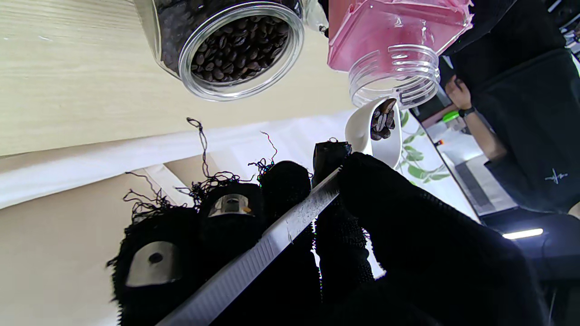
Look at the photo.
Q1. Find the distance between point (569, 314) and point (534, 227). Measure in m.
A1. I'd say 0.982 m.

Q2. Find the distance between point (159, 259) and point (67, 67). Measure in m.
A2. I'd say 0.331 m.

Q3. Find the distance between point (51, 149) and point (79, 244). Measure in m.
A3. I'd say 0.161 m.

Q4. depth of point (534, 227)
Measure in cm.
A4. Roughly 317.1 cm.

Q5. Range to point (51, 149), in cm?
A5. It's roughly 38.1 cm from the lens.

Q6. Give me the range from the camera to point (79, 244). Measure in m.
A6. About 0.342 m.

